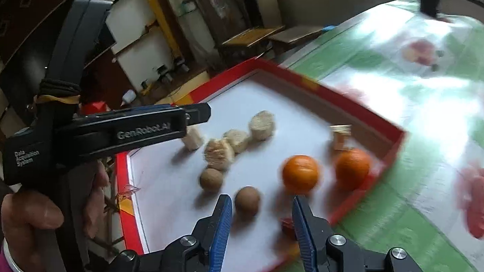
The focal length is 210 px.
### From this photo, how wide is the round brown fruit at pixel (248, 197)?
2.0 cm

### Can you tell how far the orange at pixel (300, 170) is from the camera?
15.2 cm

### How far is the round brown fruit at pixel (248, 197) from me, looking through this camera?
15.7 cm

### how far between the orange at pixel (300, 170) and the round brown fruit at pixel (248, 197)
4.5 cm

